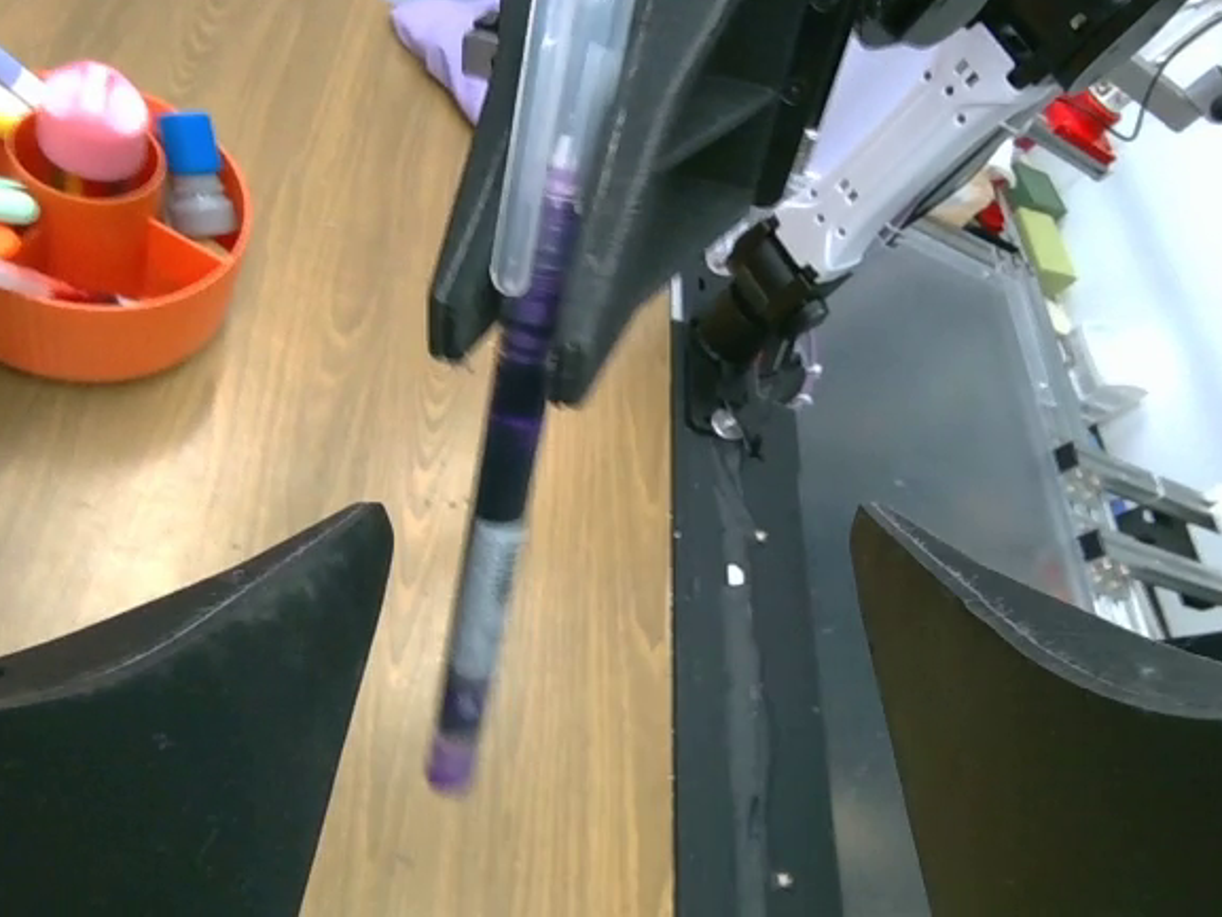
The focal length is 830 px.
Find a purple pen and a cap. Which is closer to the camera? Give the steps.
Purple pen: pixel (579, 11), depth: about 11.6 cm
Cap: pixel (185, 132), depth: about 43.7 cm
Depths: 11.6 < 43.7
Closer: purple pen
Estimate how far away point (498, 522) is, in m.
0.137
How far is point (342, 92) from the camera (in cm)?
65.9
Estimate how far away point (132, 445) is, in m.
0.455
